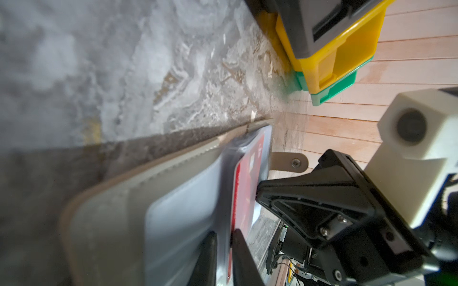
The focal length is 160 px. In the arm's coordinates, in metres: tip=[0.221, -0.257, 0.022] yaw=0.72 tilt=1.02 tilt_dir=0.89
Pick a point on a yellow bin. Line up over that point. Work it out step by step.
Yellow bin: pixel (349, 51)
Spot straight below the gripper: (222, 240)
Error right in the image ≈ 0.185 m
Error up in the image ≈ 0.118 m
Image right, in the arm's axes = (cos(yaw), sin(yaw)) = (cos(0.72), sin(0.72)) = (0.752, 0.659)
Image up, in the arm's axes = (-sin(yaw), cos(yaw)) = (-0.659, 0.752)
Move = error right * image right + error up * image up = 0.185 * (0.752, 0.659) + 0.118 * (-0.659, 0.752) = (0.061, 0.211) m
Target = tip + move = (0.221, -0.257) + (0.061, 0.211) = (0.282, -0.046) m
Distance to move = sqrt(0.061^2 + 0.211^2) = 0.220 m
Lined up already (within 0.02 m)? 0.220 >= 0.02, so no
